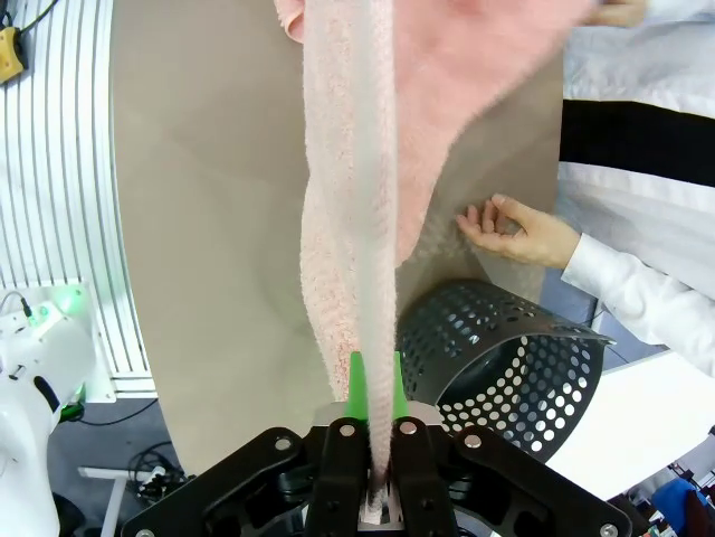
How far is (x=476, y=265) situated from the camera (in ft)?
1.815

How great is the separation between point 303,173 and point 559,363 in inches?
16.49

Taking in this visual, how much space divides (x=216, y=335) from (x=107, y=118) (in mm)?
369

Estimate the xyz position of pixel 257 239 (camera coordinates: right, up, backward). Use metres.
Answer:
(-0.123, 0.043, -0.477)

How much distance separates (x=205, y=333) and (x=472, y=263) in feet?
1.237

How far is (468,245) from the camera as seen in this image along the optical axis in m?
0.539

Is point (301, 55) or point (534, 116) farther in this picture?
point (534, 116)

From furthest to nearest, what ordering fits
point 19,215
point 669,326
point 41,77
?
point 19,215 → point 41,77 → point 669,326

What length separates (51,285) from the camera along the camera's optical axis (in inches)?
21.72

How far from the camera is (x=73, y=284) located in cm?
56.1

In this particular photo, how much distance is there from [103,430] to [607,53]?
2131 mm

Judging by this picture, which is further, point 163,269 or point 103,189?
point 103,189

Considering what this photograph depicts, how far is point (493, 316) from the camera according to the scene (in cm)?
41.7

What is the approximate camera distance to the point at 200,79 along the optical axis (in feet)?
1.301

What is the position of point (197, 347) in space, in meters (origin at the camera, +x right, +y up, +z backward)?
(-0.218, -0.097, -0.509)

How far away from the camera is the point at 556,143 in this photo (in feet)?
1.679

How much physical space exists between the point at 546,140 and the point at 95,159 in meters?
0.671

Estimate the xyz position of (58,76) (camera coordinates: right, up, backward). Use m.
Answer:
(-0.469, 0.310, -0.447)

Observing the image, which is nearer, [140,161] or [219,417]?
[140,161]

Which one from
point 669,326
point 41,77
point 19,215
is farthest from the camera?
point 19,215

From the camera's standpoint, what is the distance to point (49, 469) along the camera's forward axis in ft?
5.010

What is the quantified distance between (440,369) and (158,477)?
1.750 m

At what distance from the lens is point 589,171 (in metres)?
0.477
